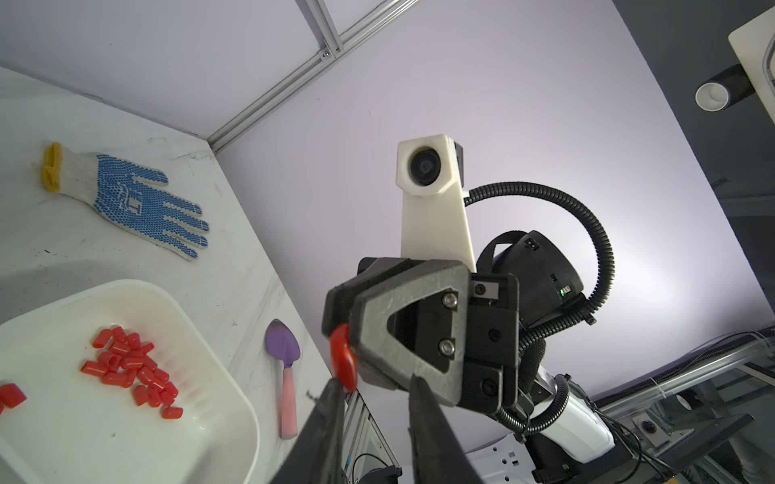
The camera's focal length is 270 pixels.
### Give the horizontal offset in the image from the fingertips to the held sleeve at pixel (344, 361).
12 millimeters to the left

